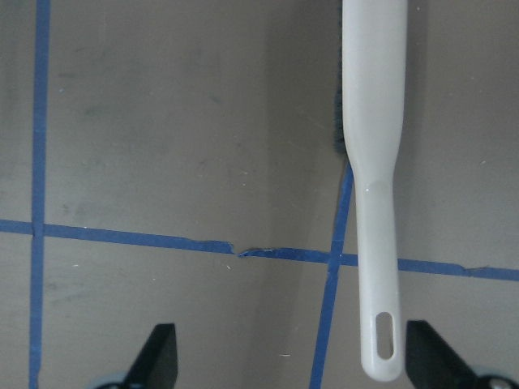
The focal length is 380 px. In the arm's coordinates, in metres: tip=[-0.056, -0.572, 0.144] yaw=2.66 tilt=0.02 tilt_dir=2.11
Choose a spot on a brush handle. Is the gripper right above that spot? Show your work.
Brush handle: at (374, 23)
Spot straight below the gripper: (273, 248)
Offset right in the picture ≈ 0.061 m
Offset up in the picture ≈ 0.154 m
Picture right, in the arm's axes = (cos(yaw), sin(yaw)) = (cos(2.66), sin(2.66)) = (-0.886, 0.463)
Picture up, in the arm's axes = (-sin(yaw), cos(yaw)) = (-0.463, -0.886)
Move = offset right · picture right + offset up · picture up = 0.061 · (-0.886, 0.463) + 0.154 · (-0.463, -0.886) = (-0.125, -0.108) m
Target = tip + move = (-0.056, -0.572) + (-0.125, -0.108) = (-0.181, -0.680) m
Distance to move = √((-0.125)² + (-0.108)²) = 0.165 m
Lined up (within 0.02 m)? 0.165 ≥ 0.02, so no
